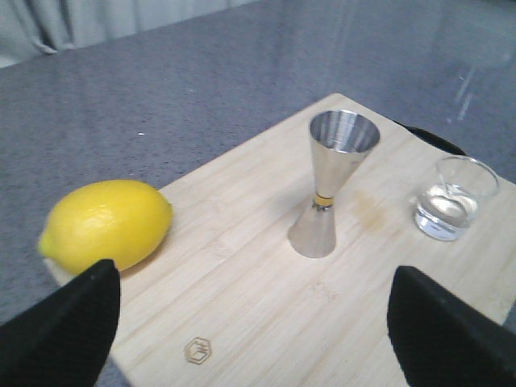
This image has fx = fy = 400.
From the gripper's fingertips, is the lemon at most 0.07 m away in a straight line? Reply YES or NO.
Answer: NO.
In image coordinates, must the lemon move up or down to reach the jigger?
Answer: up
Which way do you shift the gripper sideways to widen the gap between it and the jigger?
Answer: left
